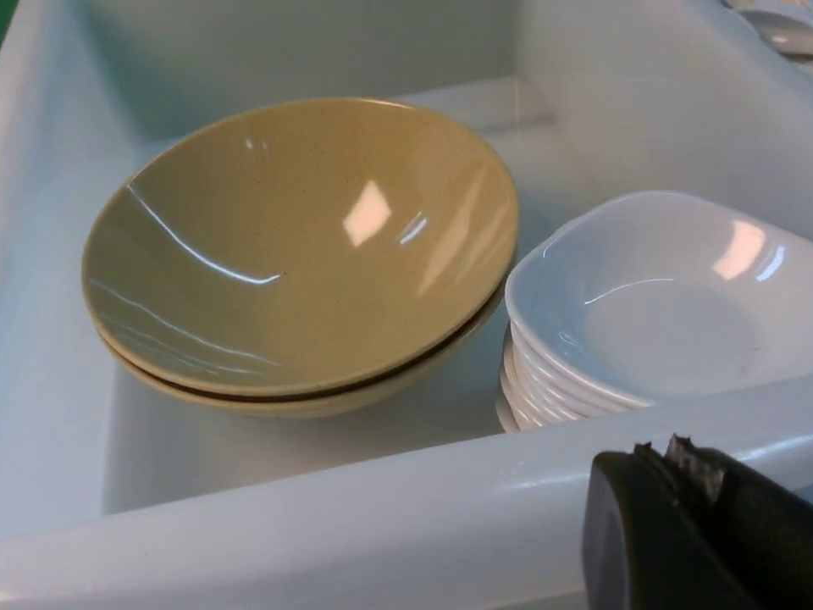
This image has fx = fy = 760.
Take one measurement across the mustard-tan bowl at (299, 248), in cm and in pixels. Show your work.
Real size ≈ 21.0 cm
Edge pixels: (82, 279), (518, 217)
Size in pixels = √((518 − 82)² + (279 − 217)²) = 440 px
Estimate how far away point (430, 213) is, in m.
0.43
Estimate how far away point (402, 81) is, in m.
0.66
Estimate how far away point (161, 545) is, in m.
0.21
